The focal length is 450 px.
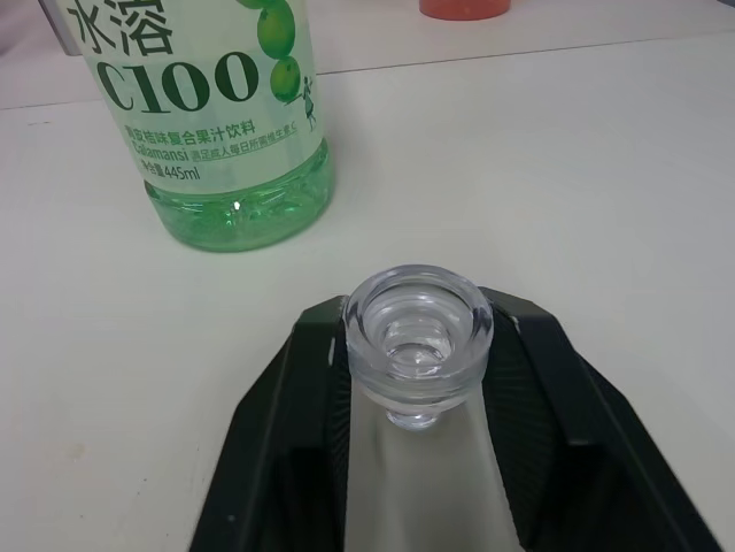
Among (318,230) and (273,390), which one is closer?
(273,390)

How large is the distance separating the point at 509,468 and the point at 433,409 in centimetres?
1.6

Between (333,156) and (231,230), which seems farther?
(333,156)

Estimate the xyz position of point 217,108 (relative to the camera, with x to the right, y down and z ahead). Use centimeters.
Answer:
(-3.9, -4.2, 11.8)

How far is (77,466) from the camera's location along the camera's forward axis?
97 millimetres

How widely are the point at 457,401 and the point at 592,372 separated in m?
0.025

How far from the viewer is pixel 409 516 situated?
0.085 m

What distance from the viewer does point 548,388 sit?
63mm

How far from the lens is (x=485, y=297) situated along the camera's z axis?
3.39 inches

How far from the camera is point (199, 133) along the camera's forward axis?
0.395 ft

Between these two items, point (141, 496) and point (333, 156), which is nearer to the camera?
point (141, 496)

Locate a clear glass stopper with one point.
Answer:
(419, 328)

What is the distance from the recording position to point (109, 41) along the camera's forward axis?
108mm

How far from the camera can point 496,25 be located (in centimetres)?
28.6

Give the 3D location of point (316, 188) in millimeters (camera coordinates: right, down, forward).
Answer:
(-17, -27, 153)

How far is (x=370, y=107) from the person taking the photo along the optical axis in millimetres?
210
